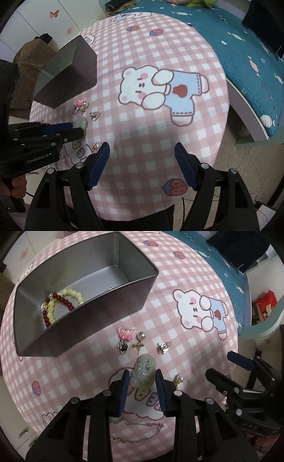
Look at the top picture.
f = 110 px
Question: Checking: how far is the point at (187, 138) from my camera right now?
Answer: The point at (187, 138) sits about 0.126 m away.

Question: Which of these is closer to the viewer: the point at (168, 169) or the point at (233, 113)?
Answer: It looks like the point at (168, 169) is nearer.

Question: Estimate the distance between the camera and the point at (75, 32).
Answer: It's about 0.850 m away.

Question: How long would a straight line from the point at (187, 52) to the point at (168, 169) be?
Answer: Estimated: 0.185 m.

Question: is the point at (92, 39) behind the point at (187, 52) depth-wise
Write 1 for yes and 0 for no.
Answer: 1

